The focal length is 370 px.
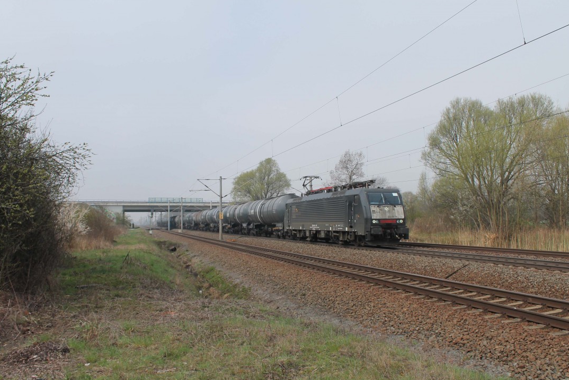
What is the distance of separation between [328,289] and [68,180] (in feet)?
22.7

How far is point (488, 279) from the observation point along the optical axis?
384 inches

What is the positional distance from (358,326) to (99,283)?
282 inches

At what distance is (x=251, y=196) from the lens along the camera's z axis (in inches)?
2669

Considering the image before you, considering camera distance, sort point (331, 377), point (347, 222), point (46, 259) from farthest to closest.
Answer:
1. point (347, 222)
2. point (46, 259)
3. point (331, 377)

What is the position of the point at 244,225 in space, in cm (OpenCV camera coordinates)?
(-423, 380, 3958)

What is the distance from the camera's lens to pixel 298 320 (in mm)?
7540

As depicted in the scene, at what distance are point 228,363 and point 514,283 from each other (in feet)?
25.7

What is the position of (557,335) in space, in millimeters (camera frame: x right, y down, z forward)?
(4019, 2141, 5447)

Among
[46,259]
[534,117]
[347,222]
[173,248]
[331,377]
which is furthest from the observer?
[173,248]

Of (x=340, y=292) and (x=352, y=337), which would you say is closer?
(x=352, y=337)

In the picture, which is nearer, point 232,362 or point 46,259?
point 232,362

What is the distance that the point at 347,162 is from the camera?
46.9 meters

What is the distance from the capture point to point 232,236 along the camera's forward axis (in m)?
39.6

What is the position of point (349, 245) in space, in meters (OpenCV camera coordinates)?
(3.66, 3.10, 20.81)

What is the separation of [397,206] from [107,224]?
23251 mm

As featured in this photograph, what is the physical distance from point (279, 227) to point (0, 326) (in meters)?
24.8

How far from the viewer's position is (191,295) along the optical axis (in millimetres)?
10580

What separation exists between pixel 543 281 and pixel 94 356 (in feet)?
31.6

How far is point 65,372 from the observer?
431 centimetres

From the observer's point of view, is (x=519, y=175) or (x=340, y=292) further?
(x=519, y=175)

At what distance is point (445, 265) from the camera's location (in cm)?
1177

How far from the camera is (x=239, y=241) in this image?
3064 centimetres
